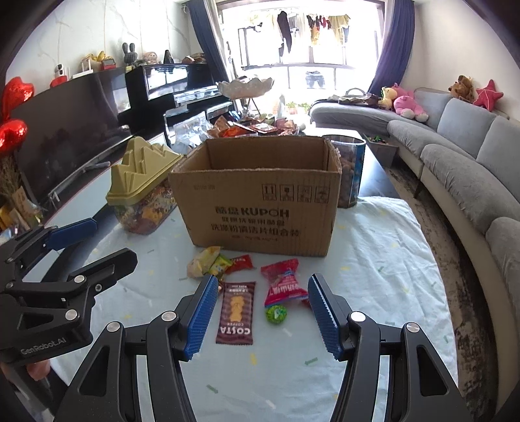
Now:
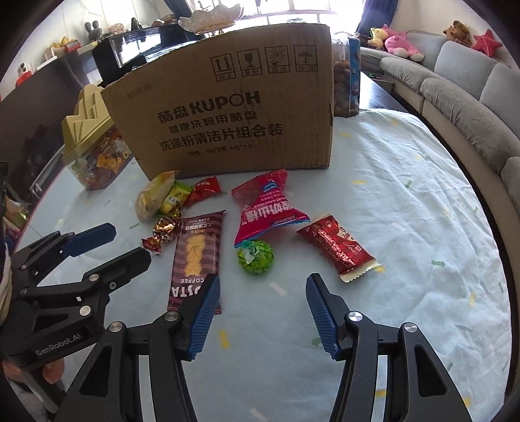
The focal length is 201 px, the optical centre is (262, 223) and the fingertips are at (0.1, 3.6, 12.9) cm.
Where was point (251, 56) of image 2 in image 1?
[288, 189]
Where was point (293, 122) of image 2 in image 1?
[307, 230]
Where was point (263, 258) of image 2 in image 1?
[282, 315]
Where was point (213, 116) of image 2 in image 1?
[256, 218]
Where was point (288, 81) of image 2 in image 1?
[308, 207]
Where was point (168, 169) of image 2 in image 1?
[215, 244]
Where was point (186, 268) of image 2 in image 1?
[231, 316]
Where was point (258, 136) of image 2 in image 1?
[283, 235]
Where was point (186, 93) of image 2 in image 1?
[240, 200]
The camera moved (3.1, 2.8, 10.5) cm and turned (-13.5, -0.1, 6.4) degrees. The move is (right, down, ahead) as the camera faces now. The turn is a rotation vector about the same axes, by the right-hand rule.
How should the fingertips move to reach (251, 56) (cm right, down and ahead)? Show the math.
Same point in image 1: (288, 189)
Lens distortion: too large to triangulate
Depth ~ 11.0 cm
Right of the camera ~ -0.9 cm
Down from the camera ~ -12.3 cm
Offset = (right, down, depth) - fingertips = (-0.9, -12.3, 11.0) - (0.1, 3.6, 12.9) = (-1.0, -15.9, -1.9) cm
Is that point where the fingertips would close? no
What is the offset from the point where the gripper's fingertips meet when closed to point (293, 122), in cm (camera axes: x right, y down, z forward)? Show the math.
Same point in image 1: (307, 230)
Lens distortion: too large to triangulate
Depth ~ 15.8 cm
Right of the camera ~ 2.7 cm
Down from the camera ~ -8.9 cm
Offset = (right, down, depth) - fingertips = (2.7, -8.9, 15.8) - (0.1, 3.6, 12.9) = (2.6, -12.5, 2.9) cm
Is that point where the fingertips would close? no
